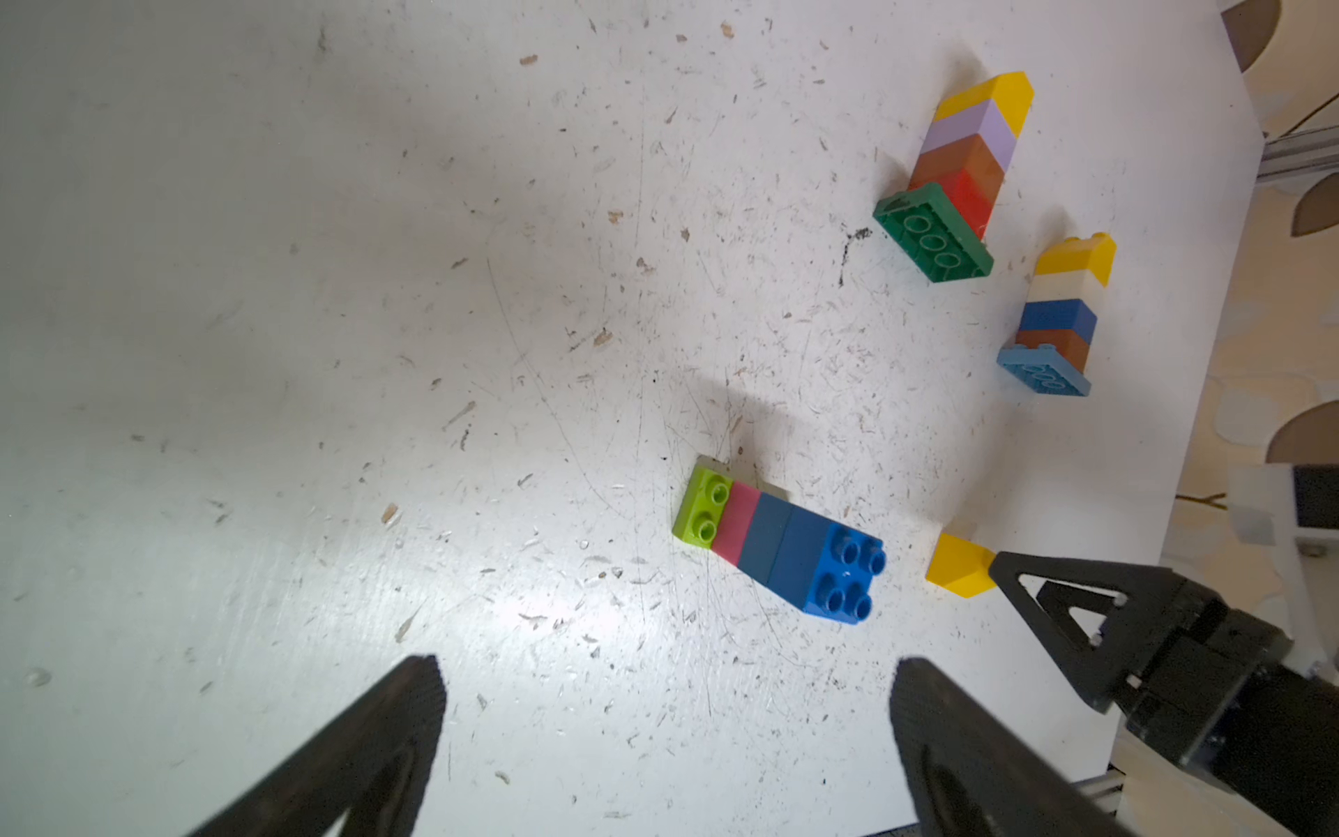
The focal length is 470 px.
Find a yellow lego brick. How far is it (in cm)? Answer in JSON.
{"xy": [959, 565], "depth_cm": 29.6}
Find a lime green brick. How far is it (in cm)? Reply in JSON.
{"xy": [708, 486], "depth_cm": 20.3}
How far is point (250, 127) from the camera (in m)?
0.128
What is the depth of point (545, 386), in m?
0.175
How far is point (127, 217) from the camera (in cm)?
11.9
